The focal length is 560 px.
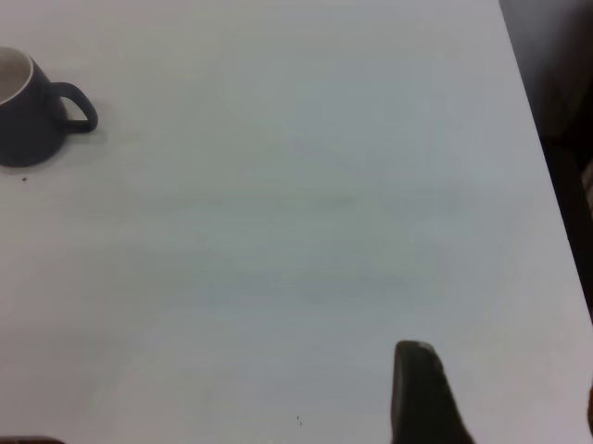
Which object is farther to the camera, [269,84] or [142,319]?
[269,84]

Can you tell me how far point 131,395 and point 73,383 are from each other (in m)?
0.048

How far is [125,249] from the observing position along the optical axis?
514 mm

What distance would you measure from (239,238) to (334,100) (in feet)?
0.620

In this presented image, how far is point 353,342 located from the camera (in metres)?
0.473

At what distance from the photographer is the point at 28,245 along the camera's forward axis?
51.5cm

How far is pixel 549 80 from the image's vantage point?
1025 millimetres

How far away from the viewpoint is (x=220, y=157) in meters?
0.563

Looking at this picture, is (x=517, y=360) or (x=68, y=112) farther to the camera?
(x=68, y=112)

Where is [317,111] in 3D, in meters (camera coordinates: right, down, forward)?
(0.027, -0.121, 0.591)

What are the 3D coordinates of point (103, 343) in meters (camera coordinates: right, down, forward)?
(-0.156, 0.098, 0.472)

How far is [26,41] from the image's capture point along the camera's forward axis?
0.634 meters

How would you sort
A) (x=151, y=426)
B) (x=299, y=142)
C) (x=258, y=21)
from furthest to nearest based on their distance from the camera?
(x=258, y=21)
(x=299, y=142)
(x=151, y=426)

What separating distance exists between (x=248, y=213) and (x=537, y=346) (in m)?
0.276

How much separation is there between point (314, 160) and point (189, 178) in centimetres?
12.5

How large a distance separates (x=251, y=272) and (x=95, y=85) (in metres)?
0.277

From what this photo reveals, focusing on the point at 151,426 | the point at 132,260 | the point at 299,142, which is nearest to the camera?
the point at 151,426

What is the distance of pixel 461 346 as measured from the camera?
1.548ft

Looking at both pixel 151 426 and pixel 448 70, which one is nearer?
pixel 151 426

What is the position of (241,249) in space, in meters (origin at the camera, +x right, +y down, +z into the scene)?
(-0.046, 0.021, 0.514)

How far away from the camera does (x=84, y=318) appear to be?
0.483m

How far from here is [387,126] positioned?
0.582 meters

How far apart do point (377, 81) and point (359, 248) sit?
20.3 cm
